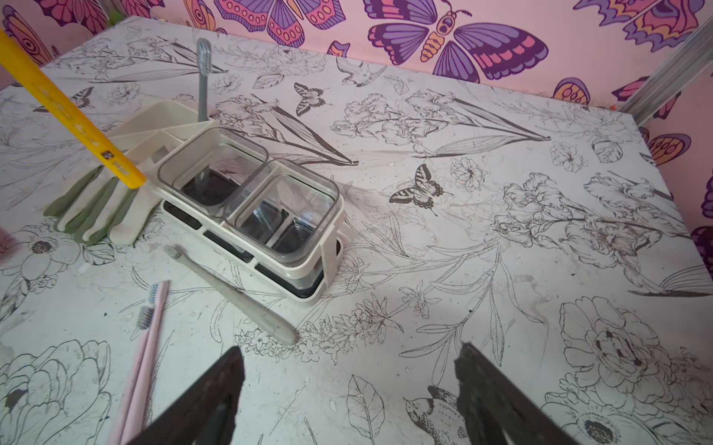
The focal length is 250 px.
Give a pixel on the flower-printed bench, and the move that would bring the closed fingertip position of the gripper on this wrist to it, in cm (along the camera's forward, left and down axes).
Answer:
[463, 269], offset (20.5, -13.5, 0.7)

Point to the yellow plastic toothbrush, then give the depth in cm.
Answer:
[58,102], 15.7 cm

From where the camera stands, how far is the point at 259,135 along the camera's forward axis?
40.7 centimetres

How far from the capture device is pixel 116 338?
0.248 meters

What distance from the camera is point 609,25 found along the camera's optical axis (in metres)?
0.425

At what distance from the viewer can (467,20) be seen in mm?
473

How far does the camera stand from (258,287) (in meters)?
0.279

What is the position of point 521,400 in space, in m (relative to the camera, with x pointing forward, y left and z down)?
(0.068, -0.046, 0.046)

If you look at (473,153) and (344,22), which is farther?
(344,22)

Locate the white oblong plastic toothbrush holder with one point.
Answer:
[322, 269]

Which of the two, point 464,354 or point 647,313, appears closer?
point 464,354

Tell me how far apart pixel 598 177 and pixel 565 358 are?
0.287 metres

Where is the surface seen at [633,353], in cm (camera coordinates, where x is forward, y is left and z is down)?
(25.8, -29.2, 13.0)

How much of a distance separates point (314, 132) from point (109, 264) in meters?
0.313

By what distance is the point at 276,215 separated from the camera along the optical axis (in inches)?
12.10

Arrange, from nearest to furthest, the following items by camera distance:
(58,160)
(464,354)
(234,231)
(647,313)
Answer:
1. (464,354)
2. (234,231)
3. (647,313)
4. (58,160)

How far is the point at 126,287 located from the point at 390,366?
29.3 centimetres

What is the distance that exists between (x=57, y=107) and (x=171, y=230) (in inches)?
6.95

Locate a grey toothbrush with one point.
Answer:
(201, 82)

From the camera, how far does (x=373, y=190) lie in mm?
357

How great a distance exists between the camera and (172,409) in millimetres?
66
